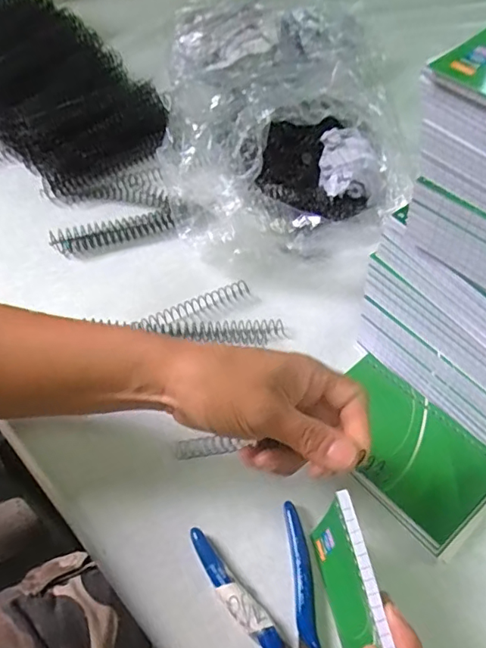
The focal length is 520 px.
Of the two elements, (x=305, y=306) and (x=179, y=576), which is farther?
(x=305, y=306)

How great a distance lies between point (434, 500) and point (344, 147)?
0.328 m

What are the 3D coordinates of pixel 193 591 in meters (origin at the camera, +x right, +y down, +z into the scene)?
(-0.031, 0.166, 0.305)

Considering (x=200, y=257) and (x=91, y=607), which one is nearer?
(x=91, y=607)

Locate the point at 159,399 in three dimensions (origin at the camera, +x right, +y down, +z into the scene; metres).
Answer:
(-0.047, 0.044, 0.294)

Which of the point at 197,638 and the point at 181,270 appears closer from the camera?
the point at 197,638

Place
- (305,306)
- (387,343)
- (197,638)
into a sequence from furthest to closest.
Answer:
(305,306)
(387,343)
(197,638)

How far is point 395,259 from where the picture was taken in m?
0.360

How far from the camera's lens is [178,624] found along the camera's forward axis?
0.963 ft

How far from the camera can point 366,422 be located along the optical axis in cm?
28.9

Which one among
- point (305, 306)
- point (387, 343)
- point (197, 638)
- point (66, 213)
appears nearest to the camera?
point (197, 638)

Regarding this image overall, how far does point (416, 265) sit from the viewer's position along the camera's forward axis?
34.7 cm

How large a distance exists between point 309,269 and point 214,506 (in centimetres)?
23.9

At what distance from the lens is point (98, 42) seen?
60.7 cm

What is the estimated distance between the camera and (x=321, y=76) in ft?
1.554

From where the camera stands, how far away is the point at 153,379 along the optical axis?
28.8 cm

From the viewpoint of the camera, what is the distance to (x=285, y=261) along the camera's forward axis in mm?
476

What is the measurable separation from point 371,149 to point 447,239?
0.684 ft

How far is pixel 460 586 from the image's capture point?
1.016ft

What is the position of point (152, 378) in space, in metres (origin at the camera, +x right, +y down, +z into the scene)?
(-0.050, 0.032, 0.288)

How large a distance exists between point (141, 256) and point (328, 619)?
1.117 feet

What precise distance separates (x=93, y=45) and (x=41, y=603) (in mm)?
554

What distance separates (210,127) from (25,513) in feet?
3.279
